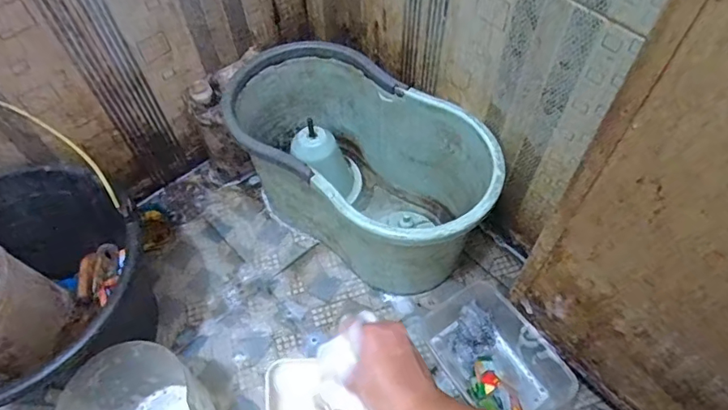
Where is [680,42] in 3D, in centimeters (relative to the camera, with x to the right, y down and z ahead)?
(18.0, -9.2, 28.3)

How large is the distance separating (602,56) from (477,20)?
0.141 m

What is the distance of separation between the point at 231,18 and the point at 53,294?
419mm

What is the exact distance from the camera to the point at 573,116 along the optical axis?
0.505 m

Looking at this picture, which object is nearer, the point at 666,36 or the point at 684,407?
the point at 666,36

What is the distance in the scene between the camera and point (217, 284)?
0.715 meters

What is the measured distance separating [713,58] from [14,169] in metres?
0.701

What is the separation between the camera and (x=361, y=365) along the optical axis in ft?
1.382

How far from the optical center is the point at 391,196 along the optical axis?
31.29 inches

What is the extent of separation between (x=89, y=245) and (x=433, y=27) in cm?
52.7

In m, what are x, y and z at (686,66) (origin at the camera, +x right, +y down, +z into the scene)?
(0.186, -0.080, 0.289)

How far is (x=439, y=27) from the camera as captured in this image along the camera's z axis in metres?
0.579

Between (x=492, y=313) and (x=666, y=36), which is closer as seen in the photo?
(x=666, y=36)

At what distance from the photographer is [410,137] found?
705mm

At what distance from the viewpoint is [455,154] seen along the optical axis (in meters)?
0.672

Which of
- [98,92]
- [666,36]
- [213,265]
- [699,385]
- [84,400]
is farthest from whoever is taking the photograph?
[213,265]

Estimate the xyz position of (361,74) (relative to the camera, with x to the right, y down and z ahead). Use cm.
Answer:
(-0.4, -18.0, 69.0)

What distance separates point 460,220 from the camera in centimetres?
54.0

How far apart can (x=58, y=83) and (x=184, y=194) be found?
0.261 m

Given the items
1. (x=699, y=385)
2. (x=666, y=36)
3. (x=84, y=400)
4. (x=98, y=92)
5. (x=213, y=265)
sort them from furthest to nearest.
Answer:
(x=213, y=265), (x=98, y=92), (x=84, y=400), (x=699, y=385), (x=666, y=36)

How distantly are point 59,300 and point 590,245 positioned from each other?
57.6 cm

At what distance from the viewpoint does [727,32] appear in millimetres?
262

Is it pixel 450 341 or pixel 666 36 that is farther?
pixel 450 341
